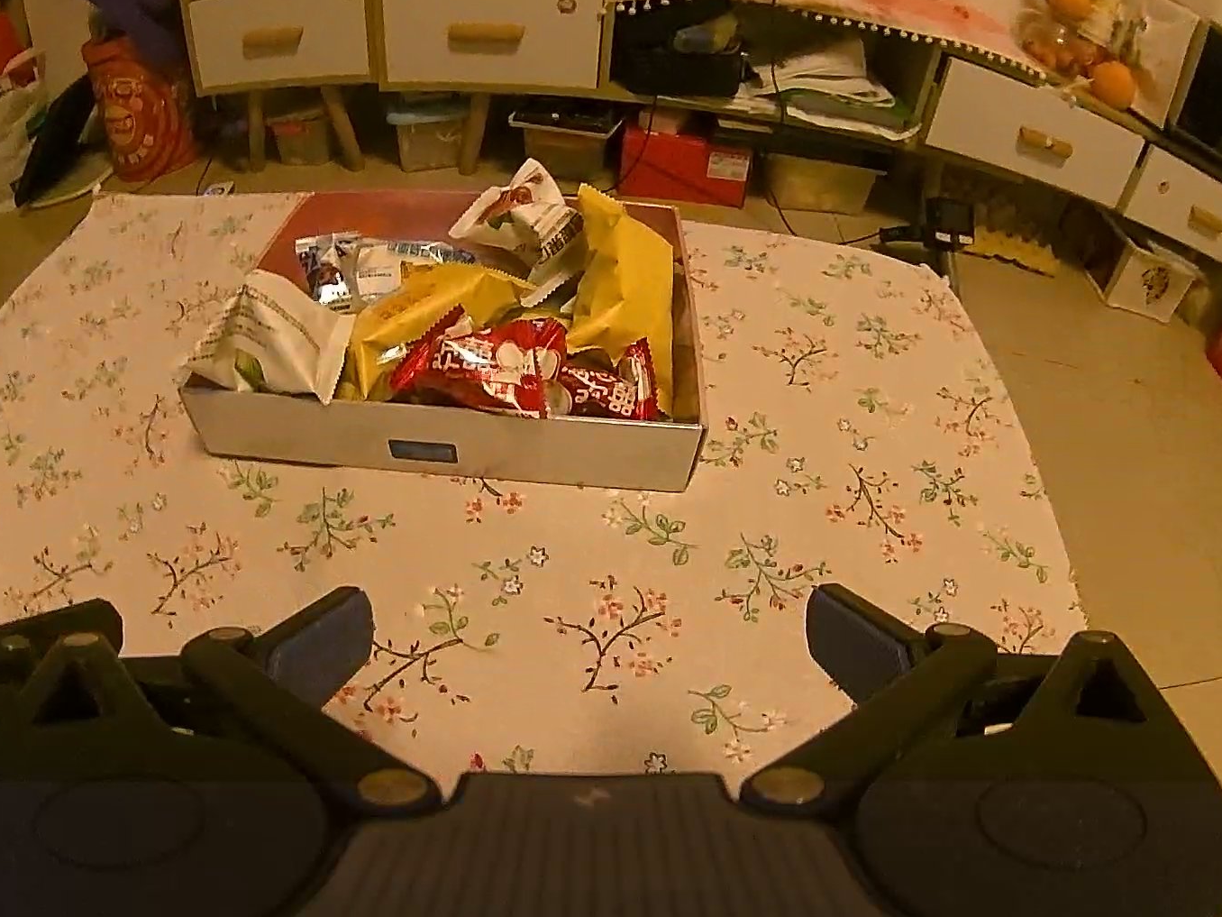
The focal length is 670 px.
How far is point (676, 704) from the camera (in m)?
0.252
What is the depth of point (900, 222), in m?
1.167
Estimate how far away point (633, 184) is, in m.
1.136
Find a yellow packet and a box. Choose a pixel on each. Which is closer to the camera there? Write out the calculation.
Yellow packet: pixel (626, 288), depth: about 32.9 cm
Box: pixel (681, 166), depth: about 110.1 cm
Depths: 32.9 < 110.1
Closer to the camera: yellow packet
